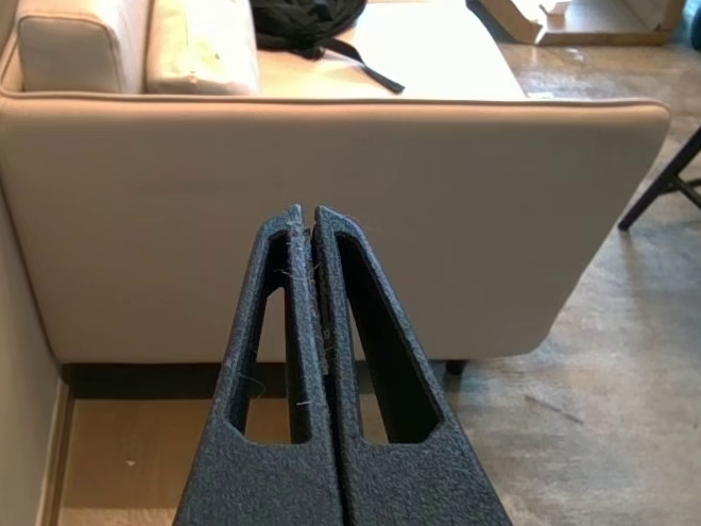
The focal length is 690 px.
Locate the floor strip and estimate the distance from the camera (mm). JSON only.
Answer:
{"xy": [110, 492], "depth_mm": 1132}

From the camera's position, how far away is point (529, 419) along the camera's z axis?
136.8 centimetres

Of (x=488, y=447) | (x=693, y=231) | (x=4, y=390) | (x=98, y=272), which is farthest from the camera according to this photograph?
(x=693, y=231)

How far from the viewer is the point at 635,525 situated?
1.263 m

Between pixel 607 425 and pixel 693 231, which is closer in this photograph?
pixel 607 425

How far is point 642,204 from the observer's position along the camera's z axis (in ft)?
5.630

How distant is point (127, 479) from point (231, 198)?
0.577m

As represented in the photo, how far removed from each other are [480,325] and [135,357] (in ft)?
1.890

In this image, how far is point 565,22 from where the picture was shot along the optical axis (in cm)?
237.3

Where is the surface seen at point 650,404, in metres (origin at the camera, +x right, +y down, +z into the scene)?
(0.572, 0.275, 1.439)

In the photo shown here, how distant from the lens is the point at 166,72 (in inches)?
34.19

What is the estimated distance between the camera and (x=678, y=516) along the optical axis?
4.222 feet

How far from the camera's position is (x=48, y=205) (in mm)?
842

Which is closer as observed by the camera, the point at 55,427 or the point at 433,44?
the point at 55,427

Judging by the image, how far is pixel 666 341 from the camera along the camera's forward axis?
1.556 metres

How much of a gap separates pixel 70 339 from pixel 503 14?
1759 mm

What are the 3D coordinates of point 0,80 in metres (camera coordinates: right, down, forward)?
(-0.404, -0.211, 0.752)

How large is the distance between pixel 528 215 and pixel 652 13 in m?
1.786
